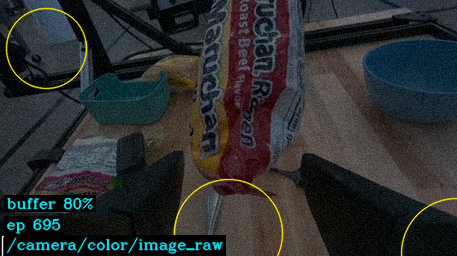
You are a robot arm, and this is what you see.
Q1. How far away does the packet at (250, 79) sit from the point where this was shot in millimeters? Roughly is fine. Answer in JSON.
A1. {"estimate_mm": 95}

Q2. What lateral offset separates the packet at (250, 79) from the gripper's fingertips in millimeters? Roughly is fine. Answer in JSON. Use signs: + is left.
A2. {"left_mm": -1}

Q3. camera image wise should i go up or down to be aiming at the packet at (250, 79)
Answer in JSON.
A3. {"estimate": "up"}

